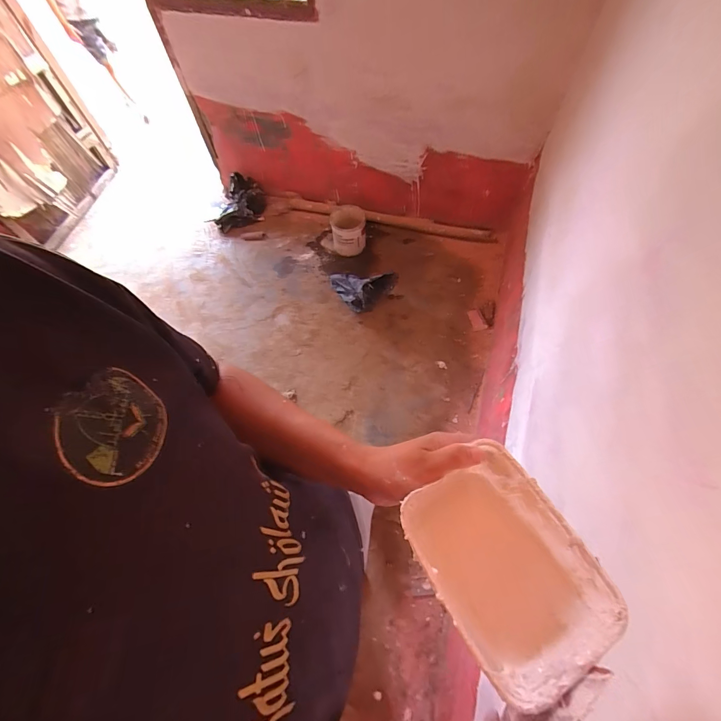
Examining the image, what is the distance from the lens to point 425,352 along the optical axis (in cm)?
171.7

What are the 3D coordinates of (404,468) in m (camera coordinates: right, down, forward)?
(0.042, 0.103, 0.343)

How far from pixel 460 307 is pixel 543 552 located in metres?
1.606

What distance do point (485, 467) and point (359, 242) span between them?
5.684 ft

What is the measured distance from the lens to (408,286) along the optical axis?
1.932 metres

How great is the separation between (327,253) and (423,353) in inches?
31.62

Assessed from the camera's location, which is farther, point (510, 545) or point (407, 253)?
point (407, 253)

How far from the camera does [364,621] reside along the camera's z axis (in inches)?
48.96

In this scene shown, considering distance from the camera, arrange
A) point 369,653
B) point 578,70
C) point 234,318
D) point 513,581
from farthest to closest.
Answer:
point 234,318 → point 578,70 → point 369,653 → point 513,581

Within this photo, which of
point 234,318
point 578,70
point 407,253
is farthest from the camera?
point 407,253

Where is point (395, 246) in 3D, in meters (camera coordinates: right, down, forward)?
(0.198, -0.645, 2.039)

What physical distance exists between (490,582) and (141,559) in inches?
12.77

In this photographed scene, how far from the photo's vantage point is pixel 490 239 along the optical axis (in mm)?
1993

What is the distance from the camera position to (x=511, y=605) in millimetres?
324

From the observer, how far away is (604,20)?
47.22 inches

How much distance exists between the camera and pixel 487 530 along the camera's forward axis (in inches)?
14.25

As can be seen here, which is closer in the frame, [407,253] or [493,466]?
[493,466]

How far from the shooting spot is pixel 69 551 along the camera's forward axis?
318 millimetres

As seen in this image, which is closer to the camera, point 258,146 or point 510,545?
point 510,545

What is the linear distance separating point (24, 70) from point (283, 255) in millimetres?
1474

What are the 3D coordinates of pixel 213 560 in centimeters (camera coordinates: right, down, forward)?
(-14.1, 19.3, 34.6)

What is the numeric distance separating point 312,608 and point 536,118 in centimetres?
193.3

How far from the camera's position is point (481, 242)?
2.007 meters
